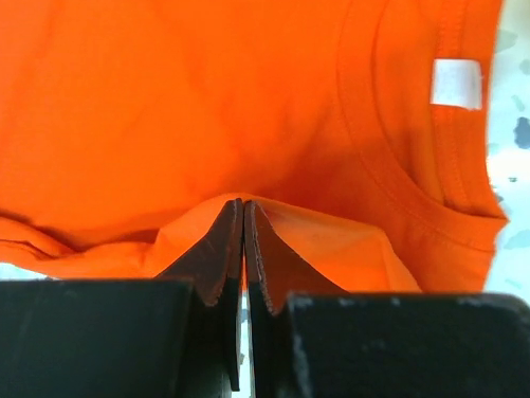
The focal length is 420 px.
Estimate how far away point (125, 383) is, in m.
0.03
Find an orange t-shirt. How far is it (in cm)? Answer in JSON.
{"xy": [123, 65], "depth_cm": 30.1}
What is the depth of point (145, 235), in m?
0.34
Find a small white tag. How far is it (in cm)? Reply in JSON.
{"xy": [456, 79], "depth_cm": 22.8}
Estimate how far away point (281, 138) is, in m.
0.28
